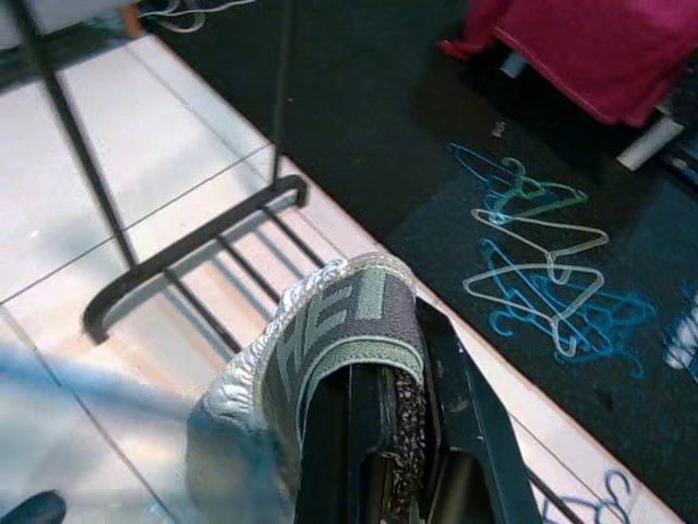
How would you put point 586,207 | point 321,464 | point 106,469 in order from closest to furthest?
point 321,464, point 106,469, point 586,207

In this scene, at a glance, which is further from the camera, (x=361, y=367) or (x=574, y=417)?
(x=574, y=417)

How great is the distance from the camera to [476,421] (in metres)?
0.069

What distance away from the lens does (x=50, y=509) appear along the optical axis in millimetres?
658

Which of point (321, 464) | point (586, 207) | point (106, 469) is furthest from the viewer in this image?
point (586, 207)

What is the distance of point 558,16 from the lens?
3.298 feet

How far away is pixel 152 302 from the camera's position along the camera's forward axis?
83.9 cm

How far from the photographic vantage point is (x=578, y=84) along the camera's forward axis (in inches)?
41.29

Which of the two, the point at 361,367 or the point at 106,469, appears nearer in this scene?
the point at 361,367

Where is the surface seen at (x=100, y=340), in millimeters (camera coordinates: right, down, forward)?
(-447, 147, 784)

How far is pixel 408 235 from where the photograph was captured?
1.007m

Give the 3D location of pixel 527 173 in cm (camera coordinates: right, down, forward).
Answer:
(47.3, -22.7, 116.3)

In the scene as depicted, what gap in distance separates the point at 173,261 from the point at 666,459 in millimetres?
1054

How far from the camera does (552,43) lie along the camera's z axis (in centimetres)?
103.9

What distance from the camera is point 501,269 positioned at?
3.333 feet

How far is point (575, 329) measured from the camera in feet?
3.229

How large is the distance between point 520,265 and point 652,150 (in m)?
0.570

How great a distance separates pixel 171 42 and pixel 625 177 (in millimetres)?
1275

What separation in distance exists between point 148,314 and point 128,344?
63 mm

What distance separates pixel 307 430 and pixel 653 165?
1542mm

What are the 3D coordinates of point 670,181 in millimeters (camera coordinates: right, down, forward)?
(933, -223, 1266)

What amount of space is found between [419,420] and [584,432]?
1010 millimetres

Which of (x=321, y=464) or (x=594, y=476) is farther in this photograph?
(x=594, y=476)
